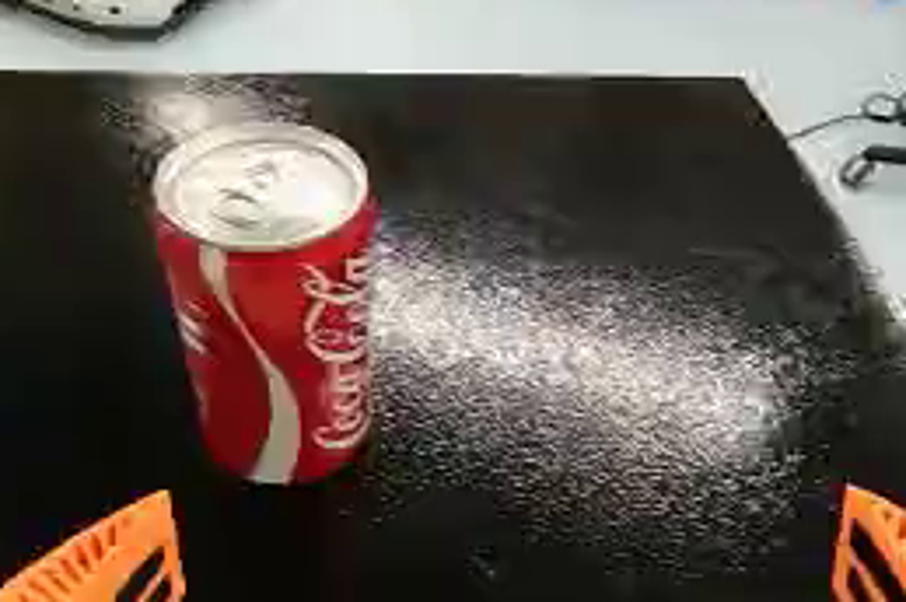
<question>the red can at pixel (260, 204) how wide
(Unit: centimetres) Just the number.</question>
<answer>5.5</answer>
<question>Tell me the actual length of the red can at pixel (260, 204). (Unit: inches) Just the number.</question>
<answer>4.5</answer>
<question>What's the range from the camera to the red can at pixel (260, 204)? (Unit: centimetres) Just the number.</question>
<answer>22.2</answer>
